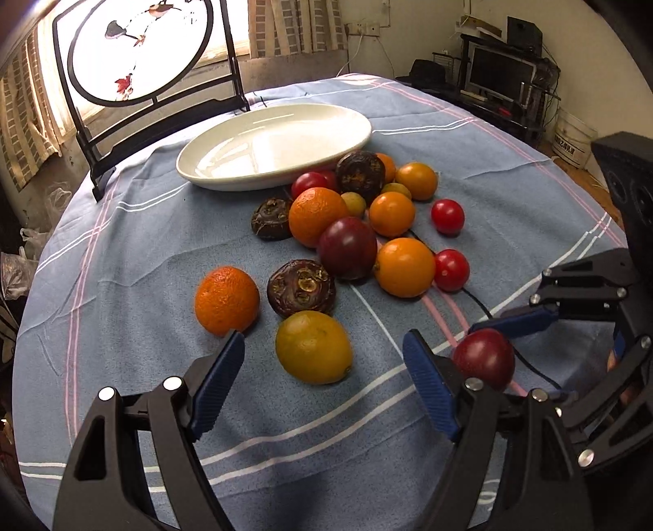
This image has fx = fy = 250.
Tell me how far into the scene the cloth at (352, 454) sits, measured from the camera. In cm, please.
10.0 cm.
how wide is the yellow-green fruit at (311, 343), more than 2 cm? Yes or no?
Yes.
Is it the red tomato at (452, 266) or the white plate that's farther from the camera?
The white plate.
